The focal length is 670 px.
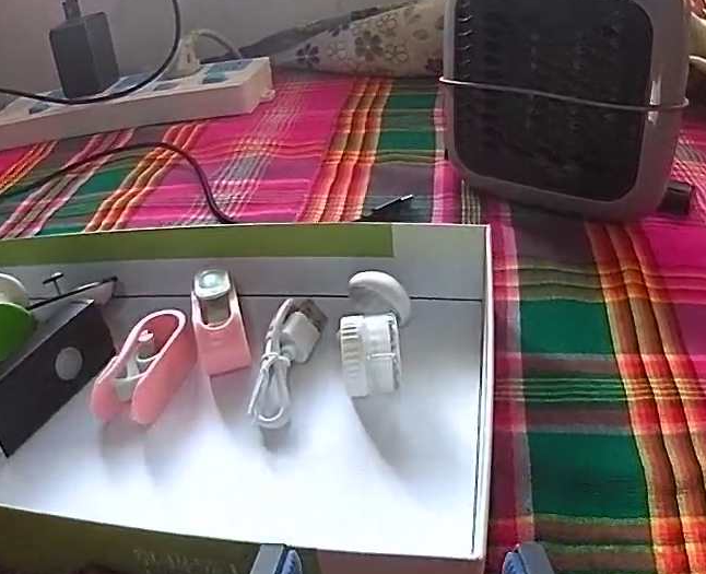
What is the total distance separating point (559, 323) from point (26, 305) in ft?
0.76

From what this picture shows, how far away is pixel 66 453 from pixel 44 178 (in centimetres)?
29.0

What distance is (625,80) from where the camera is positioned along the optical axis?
27.2cm

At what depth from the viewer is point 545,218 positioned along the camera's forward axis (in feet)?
1.08

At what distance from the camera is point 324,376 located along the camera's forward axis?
0.795ft

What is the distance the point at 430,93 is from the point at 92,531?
1.404ft

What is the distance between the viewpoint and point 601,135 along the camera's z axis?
29.0 cm

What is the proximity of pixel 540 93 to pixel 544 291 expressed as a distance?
9.3cm

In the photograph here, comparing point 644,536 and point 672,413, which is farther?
point 672,413

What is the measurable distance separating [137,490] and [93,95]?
0.42 metres

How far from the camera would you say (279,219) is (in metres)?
0.35

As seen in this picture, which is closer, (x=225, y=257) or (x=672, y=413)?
(x=672, y=413)

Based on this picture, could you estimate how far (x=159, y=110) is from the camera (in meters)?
0.50

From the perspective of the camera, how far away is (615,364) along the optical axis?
237 millimetres

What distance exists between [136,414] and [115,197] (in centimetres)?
21.1

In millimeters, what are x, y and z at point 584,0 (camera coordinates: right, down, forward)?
(97, -129, 265)

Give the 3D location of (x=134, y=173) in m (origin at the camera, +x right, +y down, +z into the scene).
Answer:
(-0.142, -0.077, 0.422)

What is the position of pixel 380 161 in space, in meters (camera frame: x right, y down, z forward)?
(0.016, -0.076, 0.399)

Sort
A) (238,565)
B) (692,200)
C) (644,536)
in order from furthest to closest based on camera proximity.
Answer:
1. (692,200)
2. (644,536)
3. (238,565)

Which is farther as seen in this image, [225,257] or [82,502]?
[225,257]

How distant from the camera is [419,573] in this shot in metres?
0.14

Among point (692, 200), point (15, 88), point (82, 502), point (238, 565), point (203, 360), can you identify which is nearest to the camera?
point (238, 565)

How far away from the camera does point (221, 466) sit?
0.694ft
